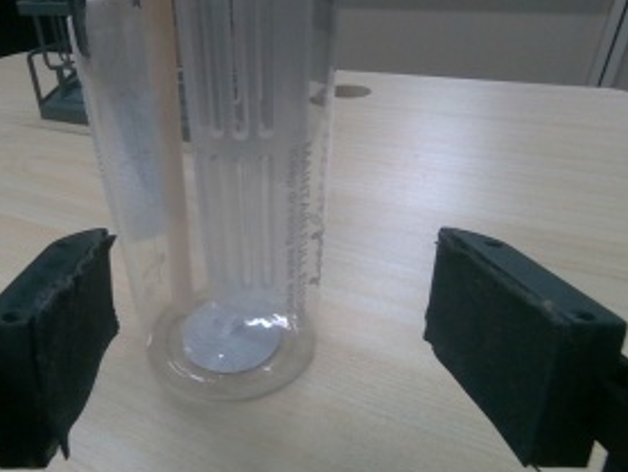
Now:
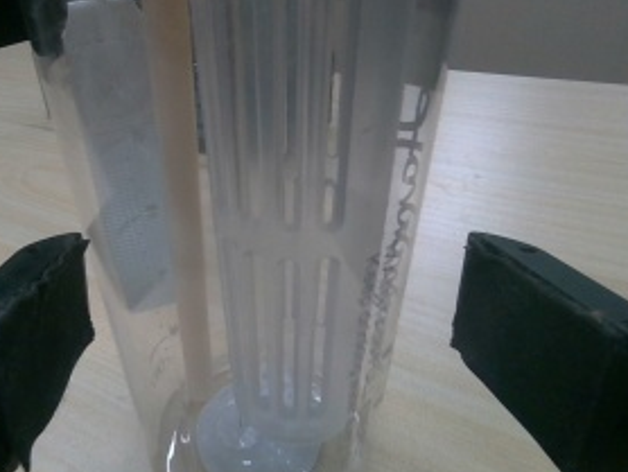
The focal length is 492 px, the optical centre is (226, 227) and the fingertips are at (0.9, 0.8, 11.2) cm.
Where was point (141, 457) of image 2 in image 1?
[140, 352]
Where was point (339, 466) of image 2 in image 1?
[292, 353]
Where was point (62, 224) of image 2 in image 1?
[63, 202]
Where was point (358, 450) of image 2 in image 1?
[298, 321]
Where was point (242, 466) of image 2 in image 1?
[218, 356]
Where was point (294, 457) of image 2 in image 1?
[258, 345]
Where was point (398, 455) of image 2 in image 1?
[342, 346]
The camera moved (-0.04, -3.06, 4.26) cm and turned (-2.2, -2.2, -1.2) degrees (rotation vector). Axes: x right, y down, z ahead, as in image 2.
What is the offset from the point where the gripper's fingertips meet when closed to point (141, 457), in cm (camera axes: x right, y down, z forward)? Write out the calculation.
Match in image 1: (140, 352)
Lens distortion: small
Corrected for the turn = (140, 352) rotated by (2.2, 2.2, 1.2) degrees = (158, 330)
Disparity in y = 330 - 457 = -127 px
Pixels from centre = 330 - 227 = 103 px
Depth = (focal length * move down - pixels from centre * move ahead) / disparity = (492 * (-3.06) - 103 * 4.26) / (-127) = (-1505.52 - 438.78) / (-127) = -1944.3 / (-127) = 15.3 cm
Right of the camera = (x - centre x) * depth / focal length = (141 - 226) * 15.3 / 492 = -2.6 cm
Down from the camera = (y - centre y) * depth / focal length = (457 - 227) * 15.3 / 492 = 7.2 cm
From the fingertips = (right, down, depth) - fingertips = (-2.6, 7.2, 15.3) - (0.9, 0.8, 11.2) = (-3.5, 6.4, 4.1) cm
Between the fingers? no
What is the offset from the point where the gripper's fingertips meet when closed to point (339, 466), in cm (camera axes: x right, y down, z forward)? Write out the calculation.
Match in image 1: (292, 353)
Lens distortion: small
Corrected for the turn = (292, 353) rotated by (2.2, 2.2, 1.2) degrees = (308, 335)
Disparity in y = 335 - 466 = -131 px
Pixels from centre = 335 - 227 = 108 px
Depth = (focal length * move down - pixels from centre * move ahead) / disparity = (492 * (-3.06) - 108 * 4.26) / (-131) = (-1505.52 - 460.08) / (-131) = -1965.6 / (-131) = 15.0 cm
Right of the camera = (x - centre x) * depth / focal length = (339 - 226) * 15.0 / 492 = 3.4 cm
Down from the camera = (y - centre y) * depth / focal length = (466 - 227) * 15.0 / 492 = 7.3 cm
From the fingertips = (right, down, depth) - fingertips = (3.4, 7.3, 15.0) - (0.9, 0.8, 11.2) = (2.5, 6.5, 3.8) cm
Between the fingers? no
